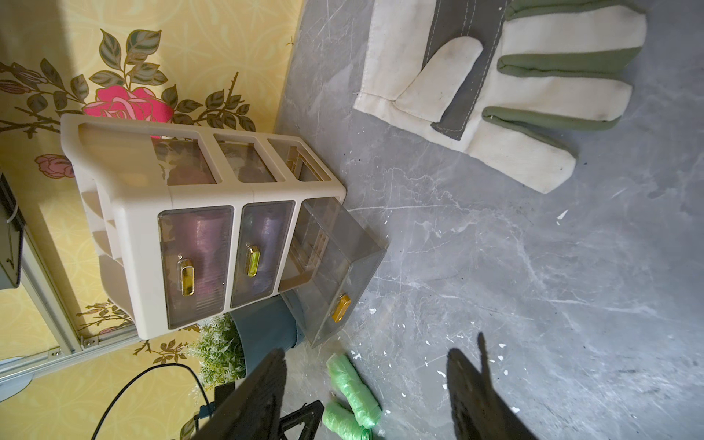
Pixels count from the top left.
To face the work glove head-on, the arm should shift in its camera frame up.
Compared with the fingertips, the work glove sits off to the side by 115 millimeters to the right.
The work glove sits 214 millimeters from the camera.
